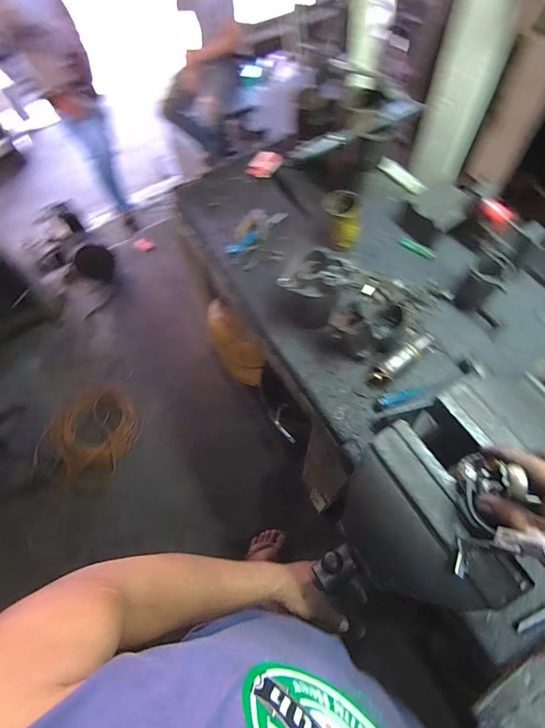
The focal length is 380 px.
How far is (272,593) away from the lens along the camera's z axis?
0.529 metres

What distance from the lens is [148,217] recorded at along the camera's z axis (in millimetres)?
2305

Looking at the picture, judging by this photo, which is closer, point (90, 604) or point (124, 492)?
point (90, 604)

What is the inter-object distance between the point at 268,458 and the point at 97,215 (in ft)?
6.781

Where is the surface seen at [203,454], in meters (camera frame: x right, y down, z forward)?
(-0.278, 0.369, 1.533)

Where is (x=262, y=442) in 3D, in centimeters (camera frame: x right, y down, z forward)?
(-4.2, 31.6, 151.9)

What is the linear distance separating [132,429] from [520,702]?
1.427 meters

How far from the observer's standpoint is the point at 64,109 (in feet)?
6.588

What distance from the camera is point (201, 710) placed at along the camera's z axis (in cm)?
23.3

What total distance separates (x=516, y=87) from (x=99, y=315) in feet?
6.203

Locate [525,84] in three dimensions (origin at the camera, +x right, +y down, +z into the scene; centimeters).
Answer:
(71.9, -79.2, 107.1)

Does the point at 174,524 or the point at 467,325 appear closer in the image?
the point at 467,325

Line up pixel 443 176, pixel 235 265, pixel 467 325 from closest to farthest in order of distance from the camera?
pixel 467 325
pixel 235 265
pixel 443 176

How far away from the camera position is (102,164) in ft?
7.277

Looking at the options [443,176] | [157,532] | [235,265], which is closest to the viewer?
[235,265]

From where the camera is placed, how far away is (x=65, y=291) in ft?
6.293

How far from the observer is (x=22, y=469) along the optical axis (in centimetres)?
165.0

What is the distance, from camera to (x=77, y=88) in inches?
79.40

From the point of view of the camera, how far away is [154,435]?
1.571 metres

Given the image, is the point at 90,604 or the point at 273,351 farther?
the point at 273,351

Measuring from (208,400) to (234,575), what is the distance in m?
1.117

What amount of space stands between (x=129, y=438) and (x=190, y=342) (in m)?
0.481

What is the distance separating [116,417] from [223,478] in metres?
0.527
